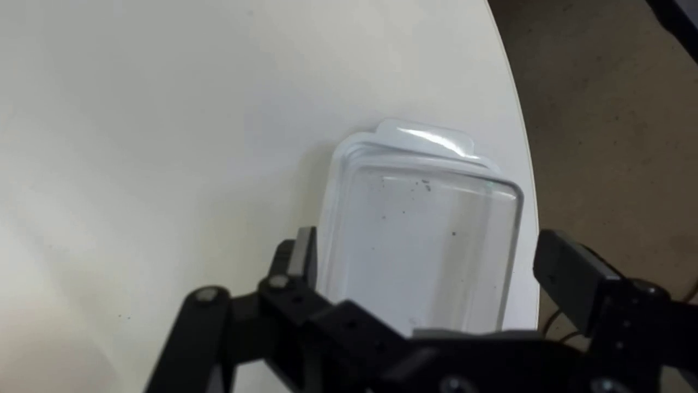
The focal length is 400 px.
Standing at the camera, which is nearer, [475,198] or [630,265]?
[475,198]

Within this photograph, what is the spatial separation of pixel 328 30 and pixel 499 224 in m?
0.161

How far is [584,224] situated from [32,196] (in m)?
1.146

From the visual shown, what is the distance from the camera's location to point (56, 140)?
25.4 centimetres

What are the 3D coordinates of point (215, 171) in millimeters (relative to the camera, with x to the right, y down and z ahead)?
(-86, -17, 256)

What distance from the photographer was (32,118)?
25.2cm

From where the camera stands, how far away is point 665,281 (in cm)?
108.9

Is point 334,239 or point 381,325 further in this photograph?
point 334,239

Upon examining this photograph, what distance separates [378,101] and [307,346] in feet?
0.599

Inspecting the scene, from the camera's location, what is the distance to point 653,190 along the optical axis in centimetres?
104.1

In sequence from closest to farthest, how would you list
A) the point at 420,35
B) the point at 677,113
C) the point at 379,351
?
the point at 379,351, the point at 420,35, the point at 677,113

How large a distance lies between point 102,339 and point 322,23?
0.253m

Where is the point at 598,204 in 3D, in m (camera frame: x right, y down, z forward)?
(0.647, 0.016, 1.045)

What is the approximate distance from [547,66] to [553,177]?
0.278m

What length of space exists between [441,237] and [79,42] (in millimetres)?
255

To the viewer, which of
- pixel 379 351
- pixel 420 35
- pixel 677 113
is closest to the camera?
pixel 379 351

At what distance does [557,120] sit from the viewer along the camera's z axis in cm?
101.0

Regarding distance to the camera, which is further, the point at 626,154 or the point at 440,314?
the point at 626,154

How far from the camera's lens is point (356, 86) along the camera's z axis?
0.816 ft

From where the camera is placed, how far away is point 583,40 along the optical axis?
985 mm

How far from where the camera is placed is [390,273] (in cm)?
25.8

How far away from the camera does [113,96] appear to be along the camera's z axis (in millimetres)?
251

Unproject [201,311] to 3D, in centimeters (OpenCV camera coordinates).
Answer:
(-3.8, 2.9, 10.1)
